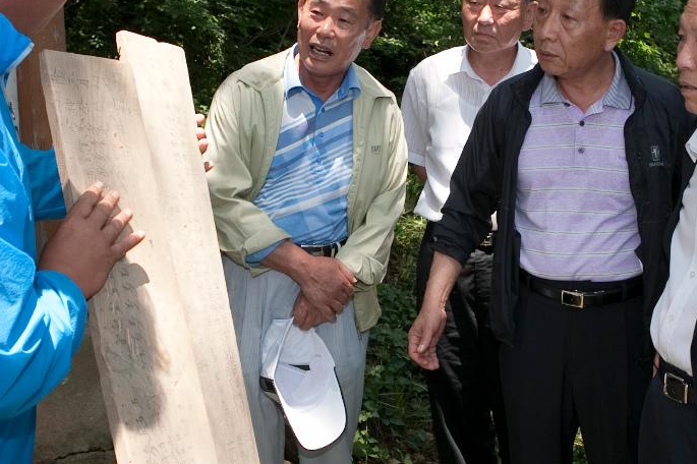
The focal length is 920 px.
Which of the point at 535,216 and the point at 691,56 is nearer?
the point at 691,56

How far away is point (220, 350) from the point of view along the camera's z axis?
2.14 meters

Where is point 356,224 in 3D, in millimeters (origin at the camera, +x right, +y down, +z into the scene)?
(32, -30, 3335)

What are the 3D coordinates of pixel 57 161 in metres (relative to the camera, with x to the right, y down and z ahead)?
(-0.58, -0.14, 1.88)

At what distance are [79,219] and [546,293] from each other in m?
1.78

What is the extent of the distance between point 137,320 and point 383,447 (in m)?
2.99

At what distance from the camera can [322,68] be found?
10.4ft

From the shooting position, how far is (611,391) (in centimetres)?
304

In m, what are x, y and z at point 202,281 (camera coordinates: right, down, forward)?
(-0.33, 0.11, 2.16)

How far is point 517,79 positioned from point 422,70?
93cm

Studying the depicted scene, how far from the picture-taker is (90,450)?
11.9ft

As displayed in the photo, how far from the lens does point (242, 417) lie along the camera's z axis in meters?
2.12

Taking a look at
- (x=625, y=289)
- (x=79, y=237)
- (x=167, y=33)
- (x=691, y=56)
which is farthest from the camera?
(x=167, y=33)

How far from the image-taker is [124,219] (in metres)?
1.76

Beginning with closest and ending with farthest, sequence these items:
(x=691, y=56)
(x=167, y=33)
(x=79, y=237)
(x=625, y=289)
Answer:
1. (x=79, y=237)
2. (x=691, y=56)
3. (x=625, y=289)
4. (x=167, y=33)

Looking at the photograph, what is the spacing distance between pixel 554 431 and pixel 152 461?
5.67 ft

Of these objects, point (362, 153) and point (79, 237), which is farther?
point (362, 153)

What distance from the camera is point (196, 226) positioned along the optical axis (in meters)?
2.15

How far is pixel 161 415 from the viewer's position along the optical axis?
1.83 metres

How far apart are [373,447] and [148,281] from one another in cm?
276

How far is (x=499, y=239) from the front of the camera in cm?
314

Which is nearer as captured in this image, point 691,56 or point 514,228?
point 691,56

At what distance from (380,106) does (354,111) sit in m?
0.10
